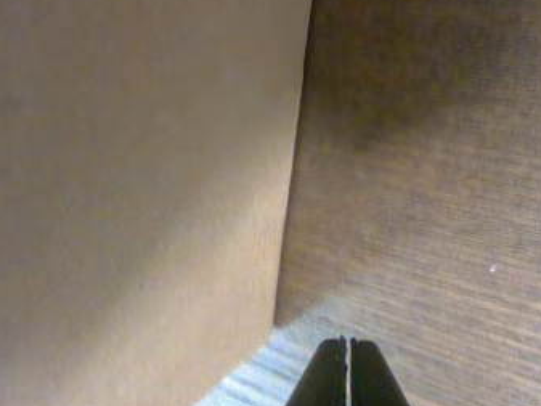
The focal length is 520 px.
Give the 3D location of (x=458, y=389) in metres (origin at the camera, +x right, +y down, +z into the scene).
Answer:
(0.051, 0.051, 0.138)

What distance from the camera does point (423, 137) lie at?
0.397 feet

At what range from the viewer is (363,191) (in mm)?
136

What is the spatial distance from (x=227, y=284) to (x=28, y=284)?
0.200 feet

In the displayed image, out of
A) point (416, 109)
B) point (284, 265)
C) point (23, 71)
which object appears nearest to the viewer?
point (23, 71)

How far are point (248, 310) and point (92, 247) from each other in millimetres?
71

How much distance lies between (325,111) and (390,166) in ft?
0.074

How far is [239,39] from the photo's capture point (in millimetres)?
109

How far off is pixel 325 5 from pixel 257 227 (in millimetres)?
60

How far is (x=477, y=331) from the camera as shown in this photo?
129 millimetres

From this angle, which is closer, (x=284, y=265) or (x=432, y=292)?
(x=432, y=292)

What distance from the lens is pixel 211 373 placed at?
0.152m

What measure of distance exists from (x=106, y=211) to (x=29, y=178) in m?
0.017

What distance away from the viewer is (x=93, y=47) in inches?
3.15

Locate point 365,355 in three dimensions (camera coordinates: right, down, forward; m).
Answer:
(0.015, 0.025, 0.084)

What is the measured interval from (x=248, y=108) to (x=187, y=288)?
44 mm

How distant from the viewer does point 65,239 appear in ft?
0.293

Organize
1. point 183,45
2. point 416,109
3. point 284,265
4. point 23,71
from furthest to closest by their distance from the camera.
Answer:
point 284,265 > point 416,109 > point 183,45 > point 23,71

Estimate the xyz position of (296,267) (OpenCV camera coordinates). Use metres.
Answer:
(0.008, 0.019, 0.160)

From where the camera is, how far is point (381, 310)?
14.6 centimetres

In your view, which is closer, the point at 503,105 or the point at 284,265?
the point at 503,105

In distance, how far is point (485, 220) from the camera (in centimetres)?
11.8

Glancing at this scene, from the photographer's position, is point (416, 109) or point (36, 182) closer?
point (36, 182)
